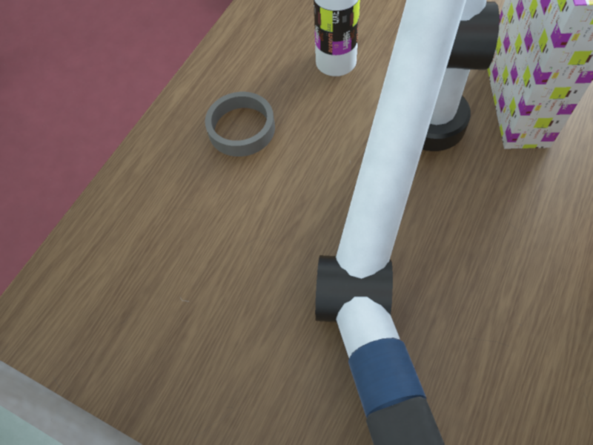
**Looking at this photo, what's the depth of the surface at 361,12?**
31.8 in

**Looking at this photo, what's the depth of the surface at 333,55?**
28.1 in

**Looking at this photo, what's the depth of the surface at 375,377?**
18.1 in

